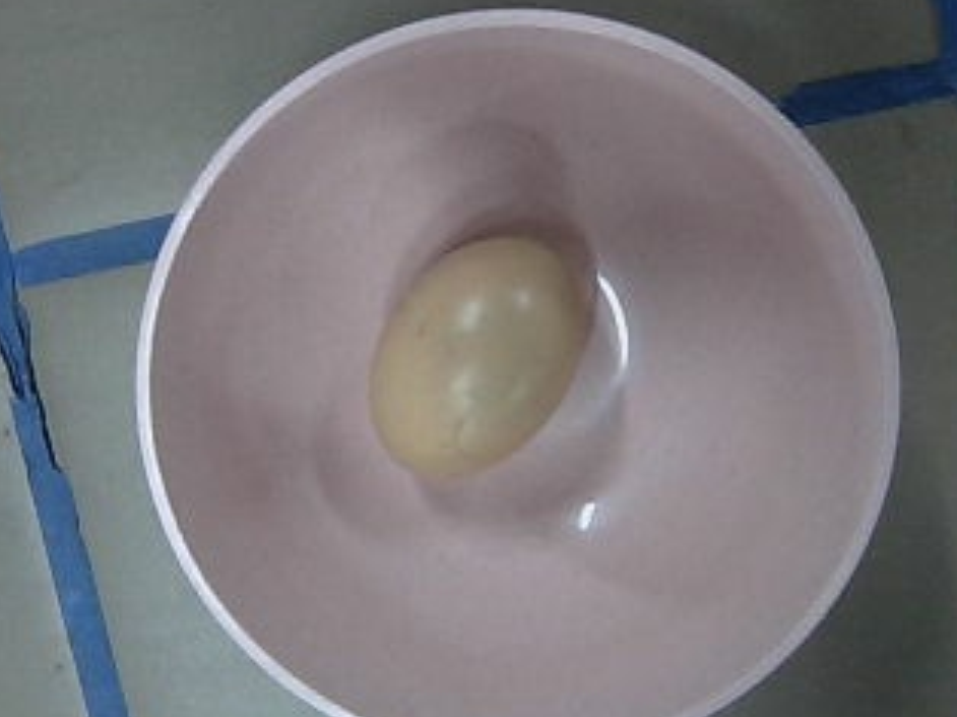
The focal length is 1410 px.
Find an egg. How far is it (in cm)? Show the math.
Position in the image: (473, 364)
Opposite edges: (404, 466), (549, 248)
Size in pixels = √((549 - 404)² + (466 - 248)²) = 262 px
Actual size ≈ 5.8 cm
Distance = focal length · actual size / size in pixels = 1410 · 5.8 / 262 = 31.2 cm
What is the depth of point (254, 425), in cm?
31.2
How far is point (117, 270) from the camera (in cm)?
34.1
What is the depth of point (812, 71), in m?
0.33
